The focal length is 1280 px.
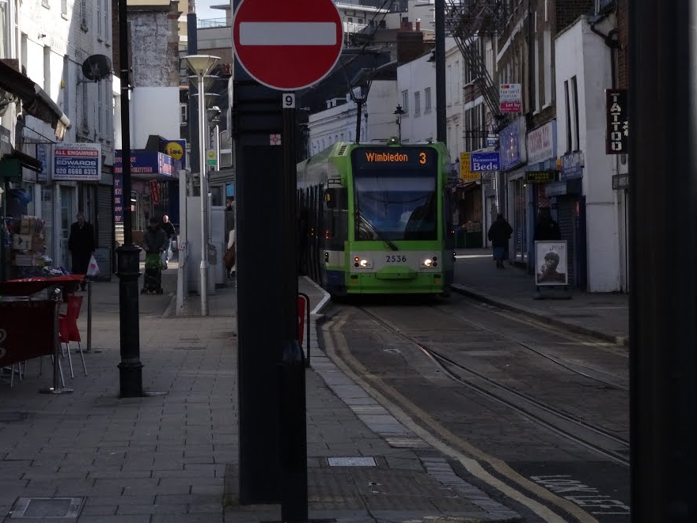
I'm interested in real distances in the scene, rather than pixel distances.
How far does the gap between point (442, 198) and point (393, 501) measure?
1965cm

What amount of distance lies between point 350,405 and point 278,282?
4.72 m

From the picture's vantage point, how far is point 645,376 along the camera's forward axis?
12.6ft

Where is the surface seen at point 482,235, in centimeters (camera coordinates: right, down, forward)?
(683, -133, 6509)

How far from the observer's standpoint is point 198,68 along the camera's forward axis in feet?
80.2

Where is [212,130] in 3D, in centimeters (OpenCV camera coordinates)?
(-558, -539, 5229)

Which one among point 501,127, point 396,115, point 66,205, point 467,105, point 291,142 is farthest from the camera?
point 396,115

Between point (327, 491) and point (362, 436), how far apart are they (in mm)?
2333

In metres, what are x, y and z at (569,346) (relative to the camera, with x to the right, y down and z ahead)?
(3.19, 1.24, 18.43)

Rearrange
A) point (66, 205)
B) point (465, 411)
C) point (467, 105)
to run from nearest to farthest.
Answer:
point (465, 411) → point (66, 205) → point (467, 105)

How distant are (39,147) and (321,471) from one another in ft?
89.5

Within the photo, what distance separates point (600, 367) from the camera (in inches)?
623

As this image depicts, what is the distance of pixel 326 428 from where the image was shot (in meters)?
10.2

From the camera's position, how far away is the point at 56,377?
12.4 metres

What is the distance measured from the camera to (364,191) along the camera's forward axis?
26.5 m

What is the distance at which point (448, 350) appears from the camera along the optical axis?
18.0m

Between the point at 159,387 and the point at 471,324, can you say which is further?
the point at 471,324

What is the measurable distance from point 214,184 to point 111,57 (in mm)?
16819

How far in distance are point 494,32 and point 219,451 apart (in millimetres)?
40906

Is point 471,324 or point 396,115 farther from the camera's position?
point 396,115

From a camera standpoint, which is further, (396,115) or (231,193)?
(396,115)

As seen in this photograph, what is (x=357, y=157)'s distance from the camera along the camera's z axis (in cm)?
2674

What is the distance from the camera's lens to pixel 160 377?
13.7m
